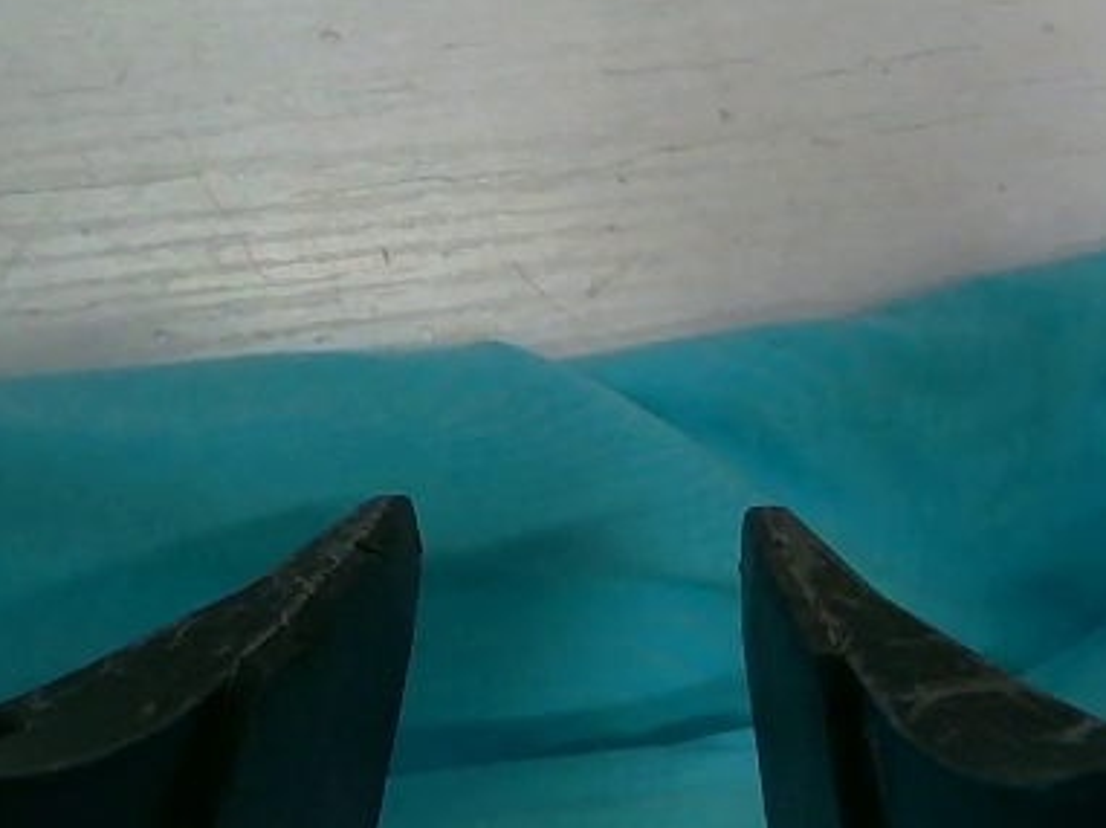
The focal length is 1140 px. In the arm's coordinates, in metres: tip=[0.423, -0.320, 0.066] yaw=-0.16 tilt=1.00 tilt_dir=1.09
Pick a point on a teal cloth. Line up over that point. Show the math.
Teal cloth: pixel (1058, 455)
Spot straight below the gripper: (492, 515)
Gap right in the picture ≈ 0.123 m
Gap up in the picture ≈ 0.009 m
Picture right, in the arm's axes = (cos(yaw), sin(yaw)) = (cos(-0.16), sin(-0.16)) = (0.987, -0.159)
Picture up, in the arm's axes = (-sin(yaw), cos(yaw)) = (0.159, 0.987)
Move = gap right * picture right + gap up * picture up = 0.123 * (0.987, -0.159) + 0.009 * (0.159, 0.987) = (0.123, -0.011) m
New position = tip + move = (0.423, -0.320) + (0.123, -0.011) = (0.546, -0.331) m
Length of the move = sqrt(0.123^2 + (-0.011)^2) = 0.123 m
Lined up before moving (within 0.02 m)? 0.123 >= 0.02, so no
